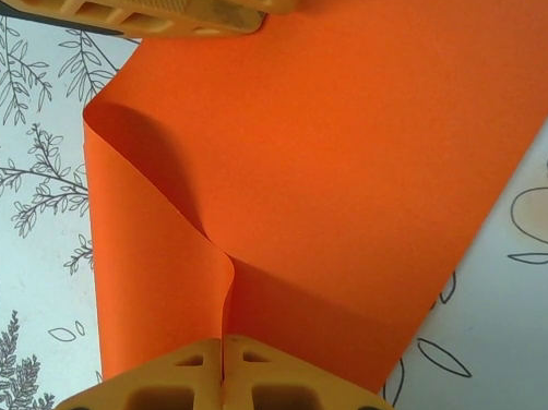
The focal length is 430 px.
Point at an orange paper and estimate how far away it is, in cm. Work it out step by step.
Location: (336, 148)
Edges: (87, 166), (514, 166)
Apparent size = 514 - 87 = 427 px
Physical size: about 10.1 cm
Depth = focal length * physical size / apparent size = 430 * 10.1 / 427 = 10.2 cm
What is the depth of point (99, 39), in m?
0.13
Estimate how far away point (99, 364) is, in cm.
11.1
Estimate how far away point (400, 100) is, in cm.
9.2
